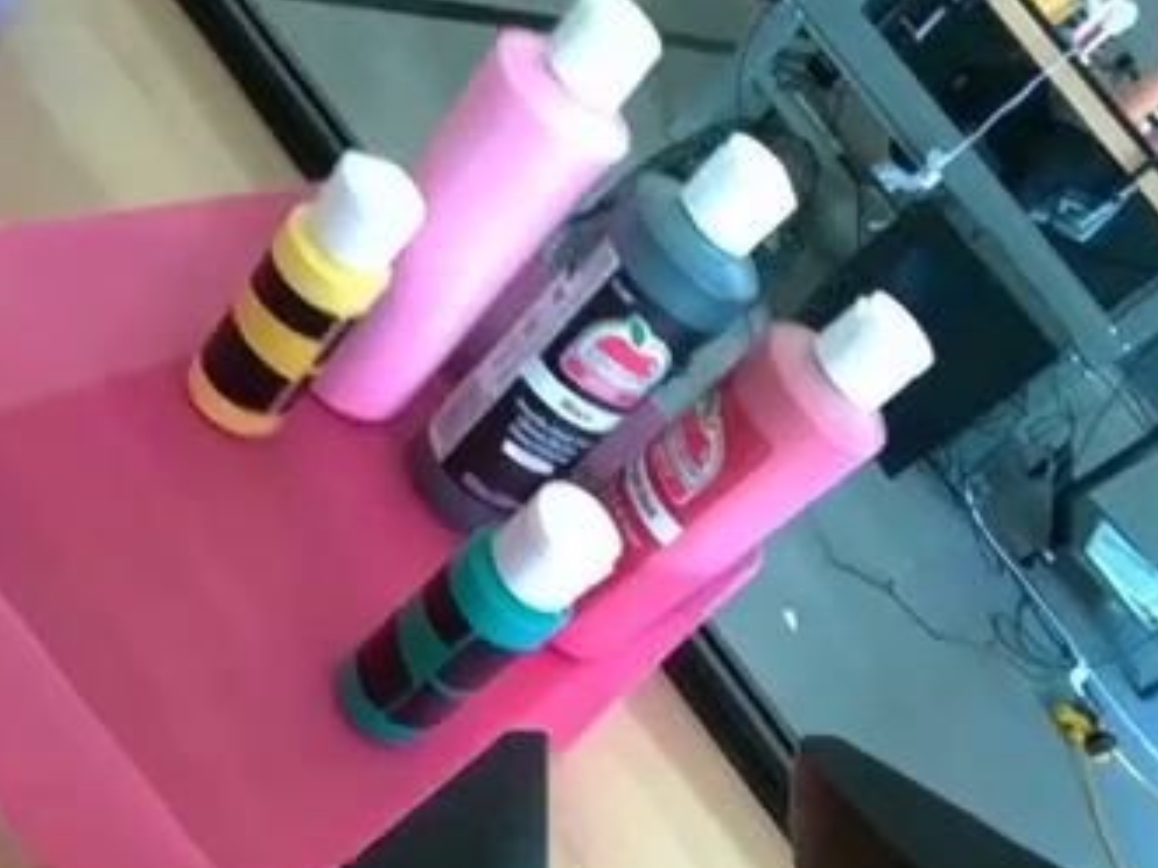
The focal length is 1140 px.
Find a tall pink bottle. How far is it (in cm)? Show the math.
Position in the image: (530, 141)
Opposite edges: (420, 164), (540, 242)
Size in pixels = √((540 - 420)² + (242 - 164)²) = 143 px
True size ≈ 4.4 cm
Distance from the camera = focal length × true size / size in pixels = 1140 × 4.4 / 143 = 35.1 cm
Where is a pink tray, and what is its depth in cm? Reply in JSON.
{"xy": [110, 575], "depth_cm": 31.7}
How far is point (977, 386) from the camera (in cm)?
265.9
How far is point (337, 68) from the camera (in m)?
2.29
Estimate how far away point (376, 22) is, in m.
2.49
